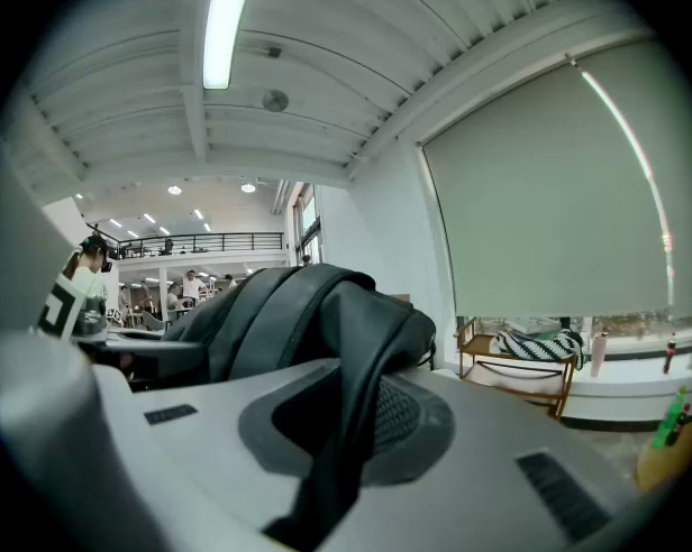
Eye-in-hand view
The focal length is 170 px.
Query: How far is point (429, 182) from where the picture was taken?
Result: Depth: 1.40 meters.
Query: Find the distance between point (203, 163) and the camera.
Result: 1.29 meters, roughly.
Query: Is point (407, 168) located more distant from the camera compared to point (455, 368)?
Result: Yep
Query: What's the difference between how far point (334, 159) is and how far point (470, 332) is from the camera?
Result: Close to 0.90 meters.
